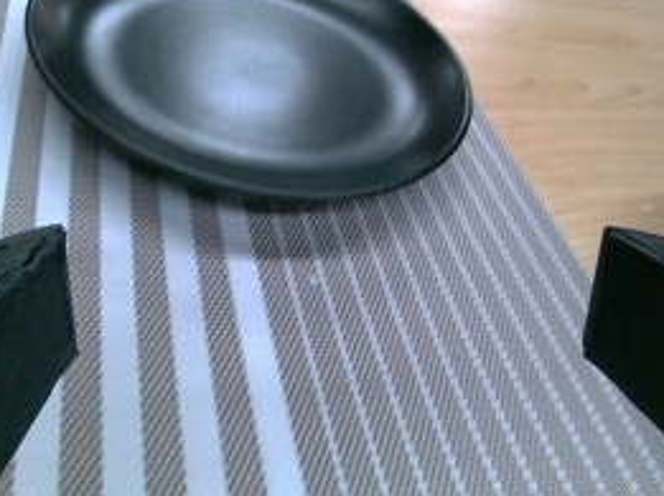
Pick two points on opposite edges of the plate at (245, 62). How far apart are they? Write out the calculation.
Actual size ≈ 20.2 cm
Edges: (25, 16), (469, 118)
Size in pixels = sqrt((469 - 25)^2 + (118 - 16)^2) = 456 px
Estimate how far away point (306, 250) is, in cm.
22.1
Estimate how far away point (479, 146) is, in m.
0.29
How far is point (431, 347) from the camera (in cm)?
20.5
